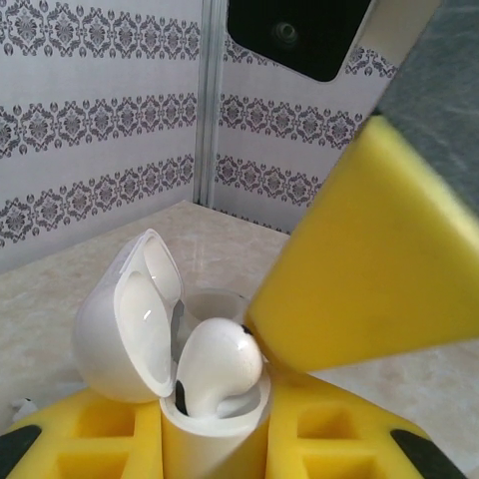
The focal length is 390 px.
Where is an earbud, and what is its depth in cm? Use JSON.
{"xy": [220, 368], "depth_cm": 6.8}
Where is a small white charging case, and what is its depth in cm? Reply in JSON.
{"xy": [122, 331], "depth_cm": 6.0}
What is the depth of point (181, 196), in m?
0.918
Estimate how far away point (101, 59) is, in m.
0.639
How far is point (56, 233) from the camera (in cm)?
66.7
